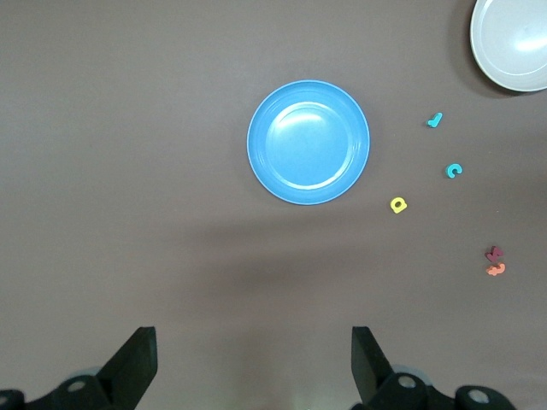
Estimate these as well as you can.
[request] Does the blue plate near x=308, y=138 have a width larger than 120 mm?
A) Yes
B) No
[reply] A
